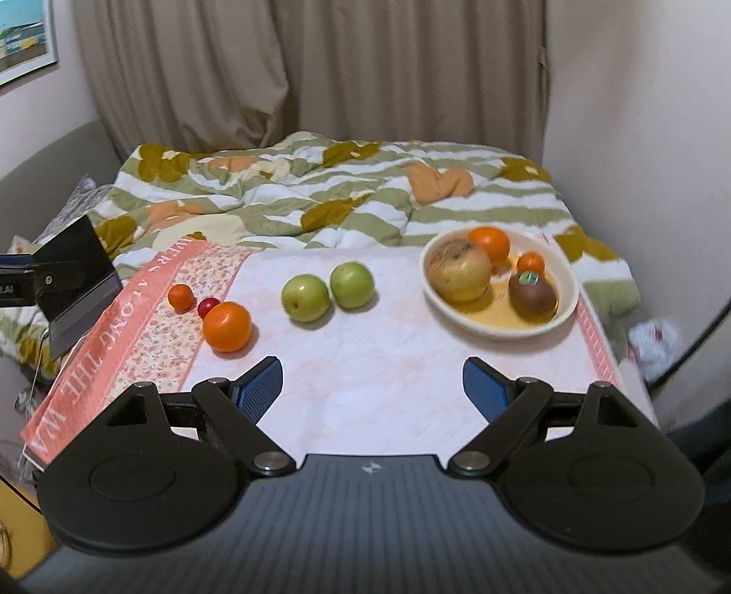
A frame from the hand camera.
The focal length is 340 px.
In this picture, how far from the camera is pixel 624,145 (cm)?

72.5 cm

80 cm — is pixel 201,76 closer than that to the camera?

no

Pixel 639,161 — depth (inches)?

26.5 in

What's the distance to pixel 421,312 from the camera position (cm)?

39.5 cm

